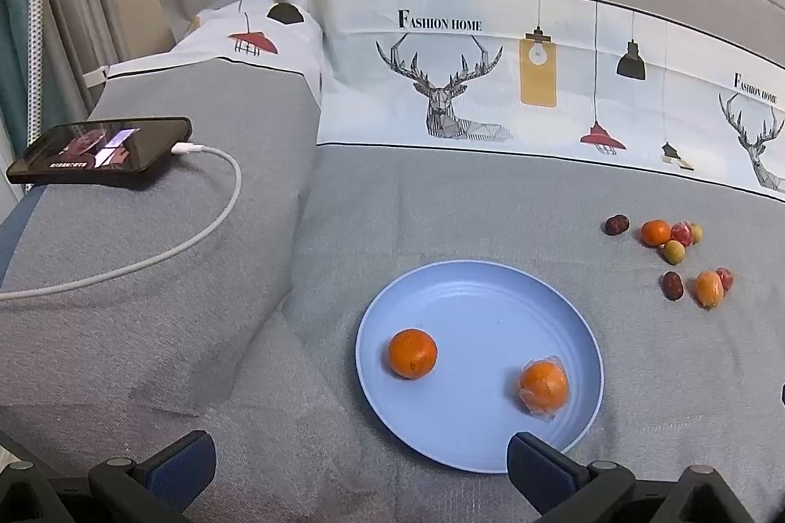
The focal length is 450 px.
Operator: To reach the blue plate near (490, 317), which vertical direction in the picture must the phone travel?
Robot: Down.
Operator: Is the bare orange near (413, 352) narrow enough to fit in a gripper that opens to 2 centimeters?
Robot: No.
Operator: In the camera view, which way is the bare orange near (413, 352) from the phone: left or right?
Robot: Right.
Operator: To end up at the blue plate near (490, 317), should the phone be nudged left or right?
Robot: Right.
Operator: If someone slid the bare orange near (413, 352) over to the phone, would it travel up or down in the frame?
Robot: Up.
